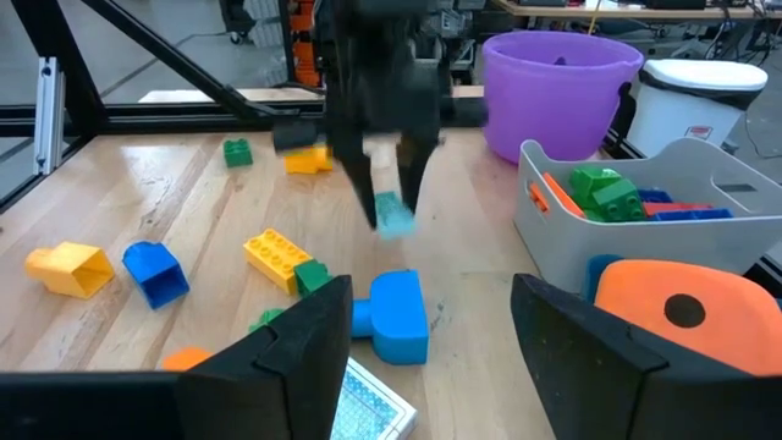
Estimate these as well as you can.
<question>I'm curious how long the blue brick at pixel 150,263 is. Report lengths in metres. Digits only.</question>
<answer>0.055</answer>
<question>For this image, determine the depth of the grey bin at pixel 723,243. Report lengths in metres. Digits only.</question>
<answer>0.300</answer>
